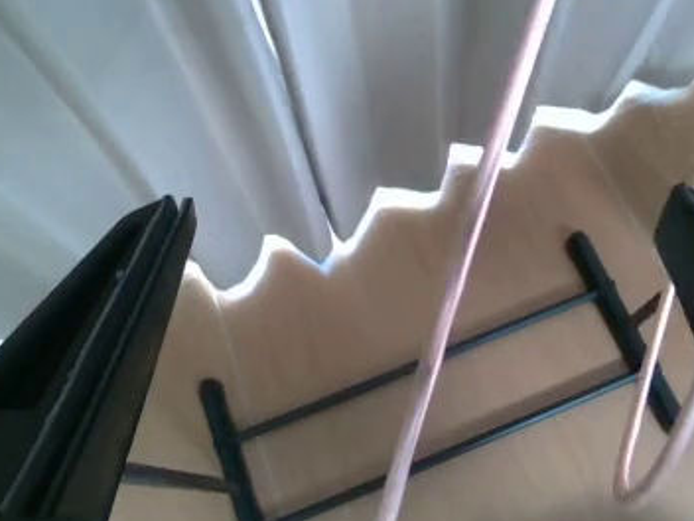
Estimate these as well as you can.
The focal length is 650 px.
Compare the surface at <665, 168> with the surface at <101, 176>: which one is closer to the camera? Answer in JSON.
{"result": "surface at <101, 176>"}

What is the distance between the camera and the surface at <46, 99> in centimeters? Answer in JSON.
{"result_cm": 73.6}

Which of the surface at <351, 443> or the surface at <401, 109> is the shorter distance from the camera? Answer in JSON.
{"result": "surface at <401, 109>"}

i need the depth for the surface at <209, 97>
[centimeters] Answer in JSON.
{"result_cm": 81.8}

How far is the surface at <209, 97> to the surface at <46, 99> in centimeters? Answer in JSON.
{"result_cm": 18.7}

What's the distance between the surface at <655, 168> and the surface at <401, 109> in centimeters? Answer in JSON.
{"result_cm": 62.8}

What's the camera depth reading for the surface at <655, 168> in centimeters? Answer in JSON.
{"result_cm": 130.0}

